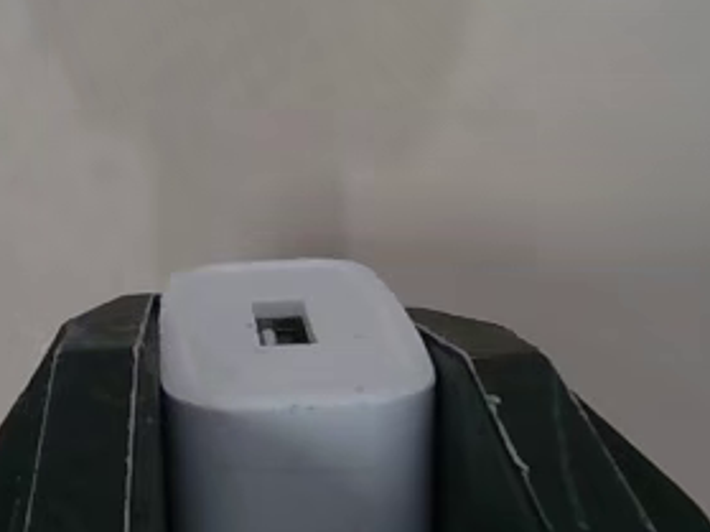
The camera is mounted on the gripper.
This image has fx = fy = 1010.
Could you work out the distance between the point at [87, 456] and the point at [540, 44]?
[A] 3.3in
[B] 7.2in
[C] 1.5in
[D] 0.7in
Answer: A
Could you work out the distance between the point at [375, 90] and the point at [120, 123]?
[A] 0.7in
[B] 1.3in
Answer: B
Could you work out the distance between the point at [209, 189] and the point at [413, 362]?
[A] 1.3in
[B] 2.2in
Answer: B
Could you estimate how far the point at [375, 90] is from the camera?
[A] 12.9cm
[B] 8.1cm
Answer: A
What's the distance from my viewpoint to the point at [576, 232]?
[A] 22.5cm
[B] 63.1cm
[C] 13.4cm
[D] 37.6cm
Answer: C
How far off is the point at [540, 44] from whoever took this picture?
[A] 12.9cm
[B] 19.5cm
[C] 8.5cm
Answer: A
